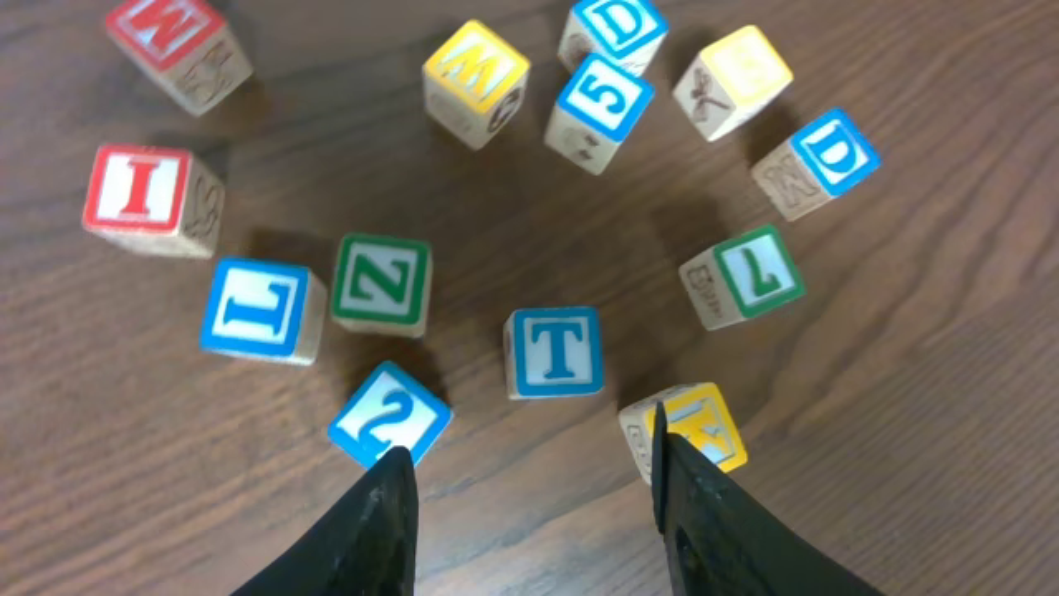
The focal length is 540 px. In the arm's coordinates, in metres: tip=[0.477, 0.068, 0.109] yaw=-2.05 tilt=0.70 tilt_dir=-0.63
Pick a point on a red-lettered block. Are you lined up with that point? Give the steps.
Red-lettered block: at (156, 192)
Where the gripper would land if lowered straight down: (487, 465)
Offset right in the picture ≈ -0.114 m
Offset up in the picture ≈ 0.087 m
Picture right, in the arm's axes = (cos(yaw), sin(yaw)) = (cos(-2.05), sin(-2.05)) = (-0.461, -0.887)
Picture up, in the arm's axes = (-sin(yaw), cos(yaw)) = (0.887, -0.461)
Move = offset right × picture right + offset up × picture up = -0.114 × (-0.461, -0.887) + 0.087 × (0.887, -0.461) = (0.130, 0.061) m
New position = tip + move = (0.477, 0.068) + (0.130, 0.061) = (0.607, 0.129) m
Length of the move = √(0.130² + 0.061²) = 0.144 m
Lined up (within 0.02 m)? 0.144 ≥ 0.02, so no
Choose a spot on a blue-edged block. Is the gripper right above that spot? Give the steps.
Blue-edged block: at (394, 414)
Where the gripper would land if lowered straight down: (487, 465)
Offset right in the picture ≈ -0.032 m
Offset up in the picture ≈ 0.016 m
Picture right, in the arm's axes = (cos(yaw), sin(yaw)) = (cos(-2.05), sin(-2.05)) = (-0.461, -0.887)
Picture up, in the arm's axes = (-sin(yaw), cos(yaw)) = (0.887, -0.461)
Move = offset right × picture right + offset up × picture up = -0.032 × (-0.461, -0.887) + 0.016 × (0.887, -0.461) = (0.029, 0.021) m
New position = tip + move = (0.477, 0.068) + (0.029, 0.021) = (0.506, 0.089) m
Length of the move = √(0.029² + 0.021²) = 0.036 m
Lined up (within 0.02 m)? 0.036 ≥ 0.02, so no
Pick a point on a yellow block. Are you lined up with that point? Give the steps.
Yellow block: at (475, 65)
Where the gripper would land if lowered straight down: (487, 465)
Offset right in the picture ≈ -0.010 m
Offset up in the picture ≈ 0.145 m
Picture right, in the arm's axes = (cos(yaw), sin(yaw)) = (cos(-2.05), sin(-2.05)) = (-0.461, -0.887)
Picture up, in the arm's axes = (-sin(yaw), cos(yaw)) = (0.887, -0.461)
Move = offset right × picture right + offset up × picture up = -0.010 × (-0.461, -0.887) + 0.145 × (0.887, -0.461) = (0.133, -0.058) m
New position = tip + move = (0.477, 0.068) + (0.133, -0.058) = (0.610, 0.010) m
Length of the move = √(0.133² + (-0.058)²) = 0.145 m
Lined up (within 0.02 m)? 0.145 ≥ 0.02, so no
